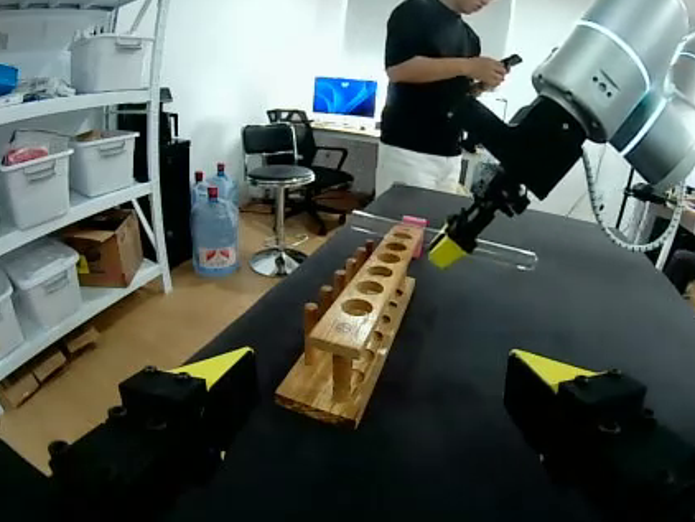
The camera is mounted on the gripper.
pixel 415,69 range from camera:
94.7 centimeters
depth reading for pixel 94,269:
125.3 centimeters
pixel 651,341 depth (from camera):
33.2 centimeters
depth to pixel 438,91:
102.5 centimeters
